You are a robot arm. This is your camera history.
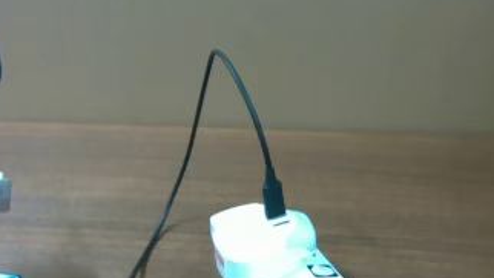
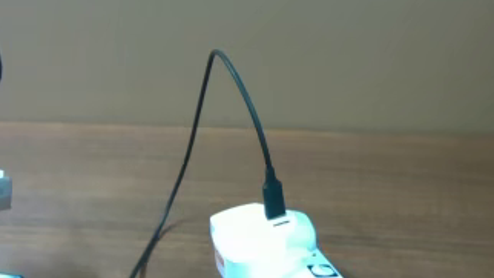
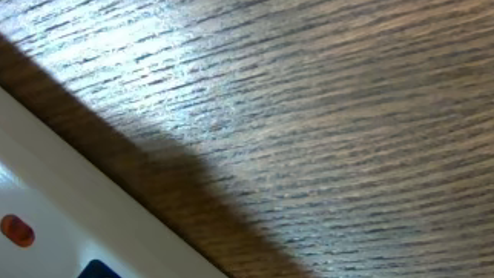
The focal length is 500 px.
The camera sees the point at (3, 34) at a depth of 12.0 centimetres.
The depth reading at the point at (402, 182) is 9.4 centimetres.
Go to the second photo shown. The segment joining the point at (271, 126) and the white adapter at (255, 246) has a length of 33.6 centimetres.
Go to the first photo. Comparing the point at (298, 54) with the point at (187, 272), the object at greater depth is the point at (298, 54).
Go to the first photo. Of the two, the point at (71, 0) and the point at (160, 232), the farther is the point at (71, 0).
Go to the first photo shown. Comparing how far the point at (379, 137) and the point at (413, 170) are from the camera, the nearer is the point at (413, 170).
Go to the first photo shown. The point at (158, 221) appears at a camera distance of 47.4 centimetres.
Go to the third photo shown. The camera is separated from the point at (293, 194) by 10.4 centimetres.
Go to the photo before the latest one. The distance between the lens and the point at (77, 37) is 66.5 centimetres.
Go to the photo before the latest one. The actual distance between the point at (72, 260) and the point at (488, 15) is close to 49.6 centimetres.
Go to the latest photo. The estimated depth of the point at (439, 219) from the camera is 9.3 centimetres.
